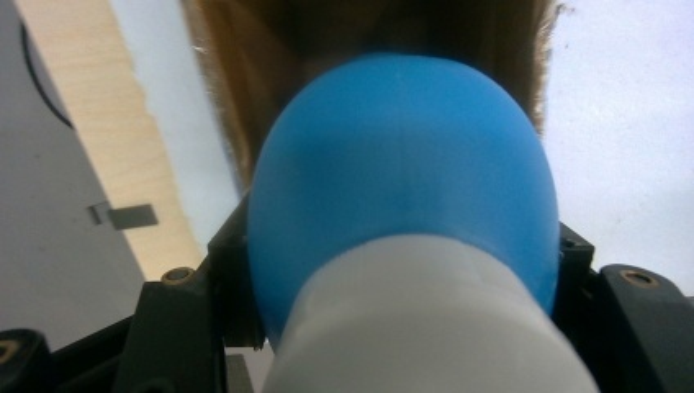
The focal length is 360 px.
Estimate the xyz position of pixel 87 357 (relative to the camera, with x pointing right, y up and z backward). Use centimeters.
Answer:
(-5.8, -3.6, -7.8)

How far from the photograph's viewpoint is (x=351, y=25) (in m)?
0.244

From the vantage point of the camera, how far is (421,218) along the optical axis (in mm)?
76

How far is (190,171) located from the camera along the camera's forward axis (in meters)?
0.305

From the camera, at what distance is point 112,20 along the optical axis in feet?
0.873

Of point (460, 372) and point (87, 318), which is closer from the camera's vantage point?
point (460, 372)

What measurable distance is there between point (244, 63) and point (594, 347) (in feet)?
0.441

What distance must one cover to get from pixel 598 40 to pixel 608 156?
87 mm

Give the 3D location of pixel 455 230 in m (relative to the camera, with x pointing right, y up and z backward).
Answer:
(0.023, -0.007, -0.076)

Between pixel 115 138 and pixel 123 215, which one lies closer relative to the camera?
pixel 115 138

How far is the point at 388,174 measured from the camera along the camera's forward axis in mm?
79

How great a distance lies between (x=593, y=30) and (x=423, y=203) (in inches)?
9.91

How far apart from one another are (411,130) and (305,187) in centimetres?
2.8

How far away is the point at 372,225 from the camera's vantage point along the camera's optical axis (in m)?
0.077

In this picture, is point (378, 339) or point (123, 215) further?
point (123, 215)

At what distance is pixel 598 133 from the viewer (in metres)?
0.267

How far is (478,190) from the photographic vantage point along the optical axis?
0.079 meters

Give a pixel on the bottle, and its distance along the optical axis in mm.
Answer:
(400, 203), 77 mm
